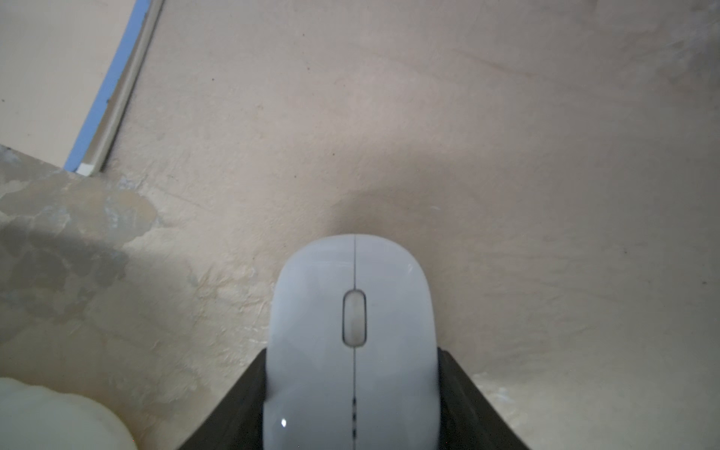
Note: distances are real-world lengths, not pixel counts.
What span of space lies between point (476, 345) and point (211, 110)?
0.167m

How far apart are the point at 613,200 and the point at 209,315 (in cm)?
19.9

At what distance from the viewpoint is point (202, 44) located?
128 mm

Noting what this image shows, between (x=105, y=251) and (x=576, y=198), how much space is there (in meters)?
0.230

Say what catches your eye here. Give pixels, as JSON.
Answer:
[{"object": "white mouse", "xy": [353, 311]}]

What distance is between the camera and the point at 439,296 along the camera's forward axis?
0.119 m

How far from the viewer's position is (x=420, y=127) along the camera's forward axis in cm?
12.2

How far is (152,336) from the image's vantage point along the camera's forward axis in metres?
0.124

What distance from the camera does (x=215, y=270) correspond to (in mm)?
124

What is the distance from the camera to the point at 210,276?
12.4 centimetres

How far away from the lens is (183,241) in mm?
125

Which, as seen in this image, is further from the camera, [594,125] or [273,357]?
[594,125]

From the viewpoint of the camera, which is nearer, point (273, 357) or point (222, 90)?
point (273, 357)

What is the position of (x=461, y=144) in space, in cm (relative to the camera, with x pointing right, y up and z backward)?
(5.1, 3.5, -12.1)

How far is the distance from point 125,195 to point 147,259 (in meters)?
0.032

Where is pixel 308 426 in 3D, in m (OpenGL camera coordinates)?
(-0.014, -0.054, -0.072)

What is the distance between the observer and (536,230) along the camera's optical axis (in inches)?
4.67

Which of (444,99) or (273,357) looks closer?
(273,357)
